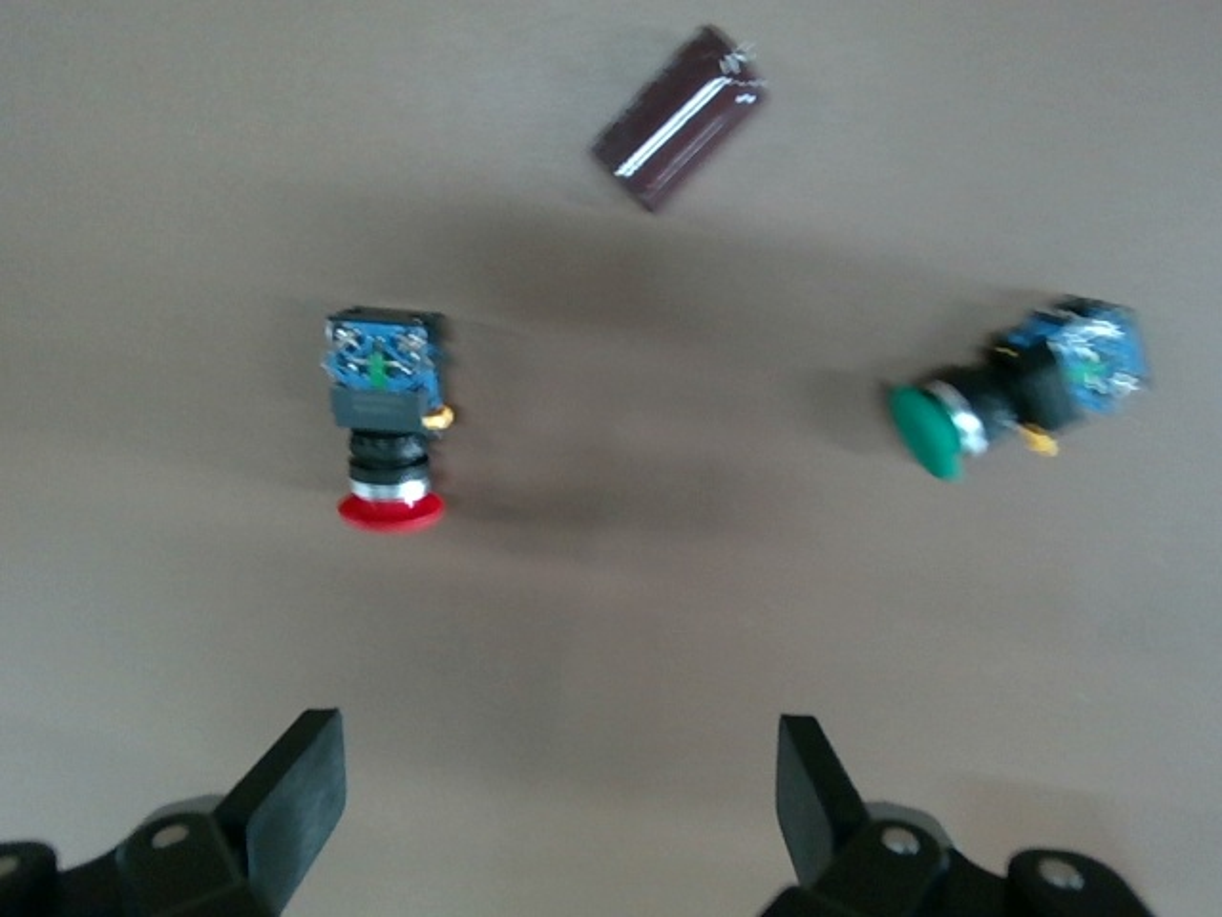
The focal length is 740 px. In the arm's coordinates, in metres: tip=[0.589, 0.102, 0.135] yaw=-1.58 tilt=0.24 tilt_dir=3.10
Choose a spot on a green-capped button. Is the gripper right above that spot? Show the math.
Green-capped button: at (1022, 388)
Spot straight below the gripper: (587, 486)
Offset right in the image ~ 0.156 m
Offset up in the image ~ 0.045 m
Image right, in the arm's axes = (cos(yaw), sin(yaw)) = (cos(-1.58), sin(-1.58)) = (-0.009, -1.000)
Image up, in the arm's axes = (-sin(yaw), cos(yaw)) = (1.000, -0.009)
Move = offset right * image right + offset up * image up = 0.156 * (-0.009, -1.000) + 0.045 * (1.000, -0.009) = (0.044, -0.156) m
Goal = tip + move = (0.589, 0.102) + (0.044, -0.156) = (0.633, -0.054) m
Distance to move = sqrt(0.044**2 + (-0.156)**2) = 0.162 m
Lined up (within 0.02 m)? 0.162 >= 0.02, so no
